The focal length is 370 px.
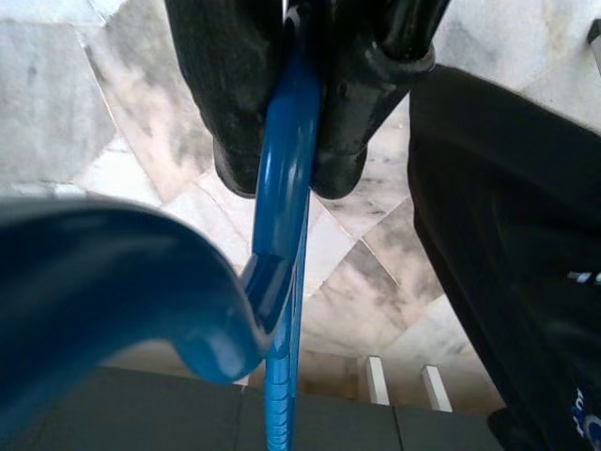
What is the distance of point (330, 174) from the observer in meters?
0.080

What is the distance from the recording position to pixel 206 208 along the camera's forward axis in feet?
2.831

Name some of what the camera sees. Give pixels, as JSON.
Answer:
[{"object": "blue hanger", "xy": [283, 244]}]

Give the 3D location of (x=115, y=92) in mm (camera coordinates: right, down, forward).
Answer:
(-358, -272, 717)

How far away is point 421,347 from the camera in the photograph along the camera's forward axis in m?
1.158

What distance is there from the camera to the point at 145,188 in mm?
833

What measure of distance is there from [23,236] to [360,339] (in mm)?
1158

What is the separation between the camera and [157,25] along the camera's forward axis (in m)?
0.654

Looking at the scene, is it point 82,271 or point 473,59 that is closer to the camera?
point 82,271

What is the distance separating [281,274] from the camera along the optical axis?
0.064 metres

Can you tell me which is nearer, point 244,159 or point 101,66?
point 244,159

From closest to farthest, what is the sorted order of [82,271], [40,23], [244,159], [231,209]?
[82,271] < [244,159] < [40,23] < [231,209]

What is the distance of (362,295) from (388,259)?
137 millimetres

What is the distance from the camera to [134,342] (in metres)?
0.050

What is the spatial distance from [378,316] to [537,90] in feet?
2.211

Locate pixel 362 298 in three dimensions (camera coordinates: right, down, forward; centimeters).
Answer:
(17.6, 18.2, 103.4)

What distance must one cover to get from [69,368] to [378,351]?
121.1 cm

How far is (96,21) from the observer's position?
2.132 ft
